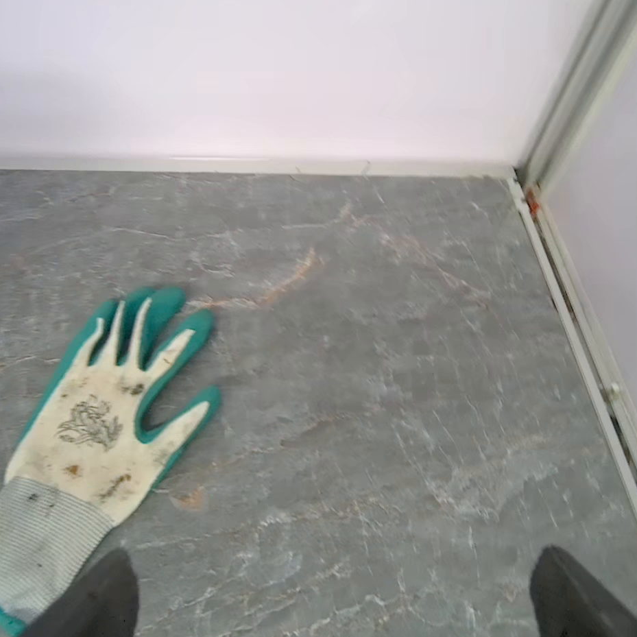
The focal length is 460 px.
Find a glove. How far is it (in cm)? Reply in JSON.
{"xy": [88, 461], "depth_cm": 30.1}
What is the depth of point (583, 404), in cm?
37.4
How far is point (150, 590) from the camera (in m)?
0.281
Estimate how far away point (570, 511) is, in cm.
32.9
